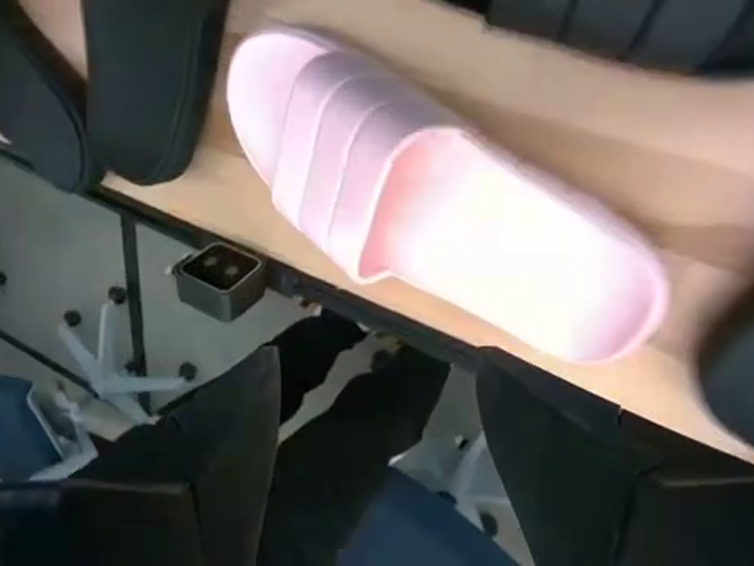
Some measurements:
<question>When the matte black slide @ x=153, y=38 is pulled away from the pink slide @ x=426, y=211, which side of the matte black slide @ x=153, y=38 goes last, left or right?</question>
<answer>right</answer>
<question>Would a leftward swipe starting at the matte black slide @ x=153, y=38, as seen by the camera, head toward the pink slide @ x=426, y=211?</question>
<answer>no</answer>
